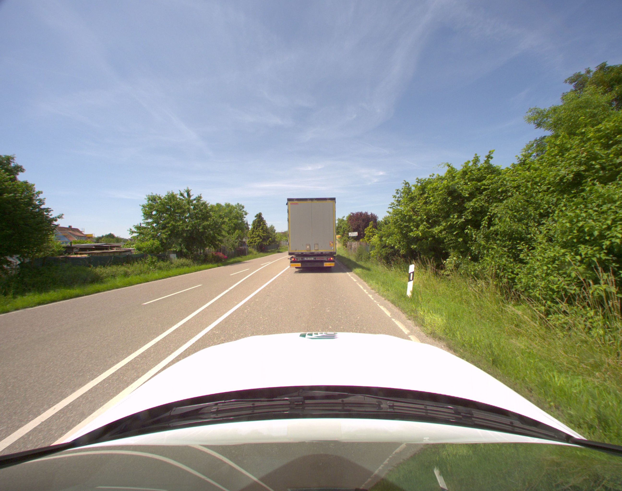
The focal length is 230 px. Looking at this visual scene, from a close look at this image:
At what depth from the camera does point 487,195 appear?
22.9 feet

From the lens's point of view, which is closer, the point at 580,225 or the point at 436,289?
the point at 580,225

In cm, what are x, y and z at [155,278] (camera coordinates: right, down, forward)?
(-839, 179, 1225)

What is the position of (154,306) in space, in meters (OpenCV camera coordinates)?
(-4.17, 1.61, 6.03)

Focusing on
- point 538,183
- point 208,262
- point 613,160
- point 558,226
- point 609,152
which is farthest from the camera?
point 208,262

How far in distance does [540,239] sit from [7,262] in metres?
17.0

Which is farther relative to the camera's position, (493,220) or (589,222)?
(493,220)

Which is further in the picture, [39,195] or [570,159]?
[39,195]

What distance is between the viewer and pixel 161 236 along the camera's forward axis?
61.6ft

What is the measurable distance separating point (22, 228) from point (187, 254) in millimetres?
10186

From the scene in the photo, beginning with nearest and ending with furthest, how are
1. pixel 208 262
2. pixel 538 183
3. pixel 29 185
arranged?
pixel 538 183 < pixel 29 185 < pixel 208 262

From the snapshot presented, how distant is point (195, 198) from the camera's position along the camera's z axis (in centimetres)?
2091

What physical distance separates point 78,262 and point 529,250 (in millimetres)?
17595

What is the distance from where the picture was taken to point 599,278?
3.59 m

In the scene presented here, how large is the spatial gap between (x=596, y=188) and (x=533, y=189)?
1890 mm

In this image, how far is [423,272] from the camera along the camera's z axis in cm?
785

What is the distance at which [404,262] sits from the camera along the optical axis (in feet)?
39.0

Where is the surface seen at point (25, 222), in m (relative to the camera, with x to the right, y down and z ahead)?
(-11.08, -0.82, 8.90)

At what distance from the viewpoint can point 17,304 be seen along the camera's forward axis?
6728 mm

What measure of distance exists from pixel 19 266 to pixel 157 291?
6.03 m

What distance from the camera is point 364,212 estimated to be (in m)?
44.9

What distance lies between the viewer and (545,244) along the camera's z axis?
478 centimetres

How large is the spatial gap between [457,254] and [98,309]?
34.5 feet
